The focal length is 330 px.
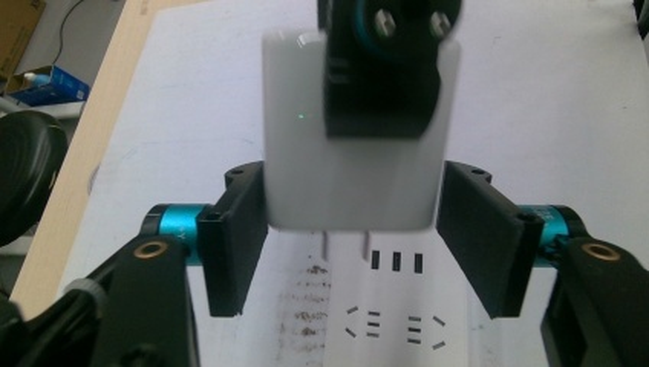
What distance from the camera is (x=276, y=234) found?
28.2cm

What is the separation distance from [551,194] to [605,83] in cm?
10.1

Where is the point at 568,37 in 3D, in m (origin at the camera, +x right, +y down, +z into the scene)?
(0.200, -0.120, 0.271)

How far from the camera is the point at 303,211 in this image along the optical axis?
0.091m

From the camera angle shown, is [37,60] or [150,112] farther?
[37,60]

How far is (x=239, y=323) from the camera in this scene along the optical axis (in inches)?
10.42

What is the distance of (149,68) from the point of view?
1.311 ft

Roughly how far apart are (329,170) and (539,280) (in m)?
0.206

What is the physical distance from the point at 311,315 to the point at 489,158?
0.182 meters

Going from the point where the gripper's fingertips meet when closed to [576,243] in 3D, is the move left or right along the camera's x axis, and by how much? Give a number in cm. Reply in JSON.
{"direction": "right", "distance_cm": 4.2}

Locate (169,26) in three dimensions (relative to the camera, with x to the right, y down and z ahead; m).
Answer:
(-0.196, -0.198, 0.415)

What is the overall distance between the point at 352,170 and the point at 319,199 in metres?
0.012

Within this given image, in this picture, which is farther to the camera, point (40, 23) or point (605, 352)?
point (40, 23)

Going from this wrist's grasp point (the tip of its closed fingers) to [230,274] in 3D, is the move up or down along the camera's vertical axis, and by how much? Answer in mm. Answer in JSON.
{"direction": "down", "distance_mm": 18}

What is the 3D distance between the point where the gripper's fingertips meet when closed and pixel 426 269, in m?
0.129

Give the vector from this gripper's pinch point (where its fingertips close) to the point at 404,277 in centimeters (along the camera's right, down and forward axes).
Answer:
(4.2, 5.9, 10.5)

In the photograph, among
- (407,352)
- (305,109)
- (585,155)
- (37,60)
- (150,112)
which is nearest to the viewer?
(305,109)

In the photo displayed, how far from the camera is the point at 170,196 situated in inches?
12.81

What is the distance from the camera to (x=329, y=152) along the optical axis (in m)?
0.086

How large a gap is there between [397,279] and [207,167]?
0.688ft

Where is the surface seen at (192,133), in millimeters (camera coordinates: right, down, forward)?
(-138, -52, 345)

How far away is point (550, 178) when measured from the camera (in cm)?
23.9

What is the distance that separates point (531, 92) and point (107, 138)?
43.4cm

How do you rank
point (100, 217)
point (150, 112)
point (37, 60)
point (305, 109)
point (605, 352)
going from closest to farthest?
point (605, 352) → point (305, 109) → point (100, 217) → point (150, 112) → point (37, 60)

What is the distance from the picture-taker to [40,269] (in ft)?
1.124

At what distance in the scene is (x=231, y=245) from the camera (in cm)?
7.2

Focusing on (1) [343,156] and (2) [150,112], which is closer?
(1) [343,156]
